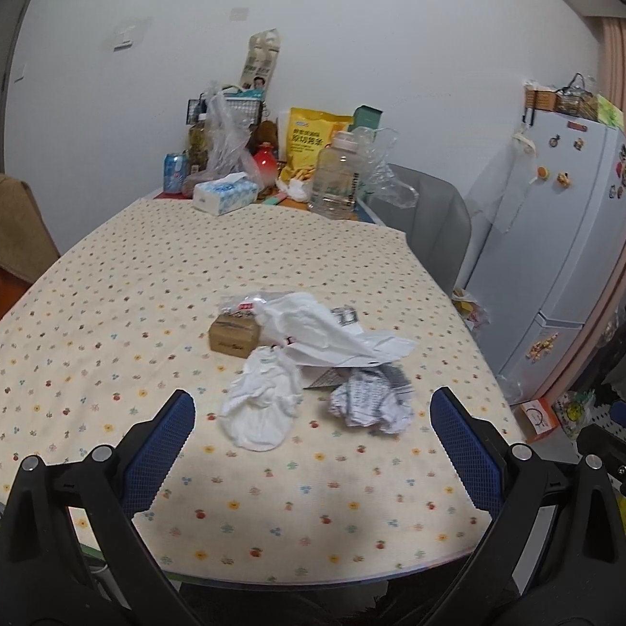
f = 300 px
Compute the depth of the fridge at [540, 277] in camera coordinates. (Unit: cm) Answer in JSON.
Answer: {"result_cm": 94.5}
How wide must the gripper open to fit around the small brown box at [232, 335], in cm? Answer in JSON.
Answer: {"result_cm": 5.0}
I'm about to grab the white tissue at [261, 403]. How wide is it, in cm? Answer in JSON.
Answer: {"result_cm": 5.5}
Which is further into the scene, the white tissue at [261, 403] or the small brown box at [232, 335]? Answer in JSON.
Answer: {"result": "small brown box"}
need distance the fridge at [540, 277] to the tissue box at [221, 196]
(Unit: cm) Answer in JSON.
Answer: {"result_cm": 119.6}
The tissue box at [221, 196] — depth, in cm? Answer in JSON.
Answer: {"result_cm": 57.9}
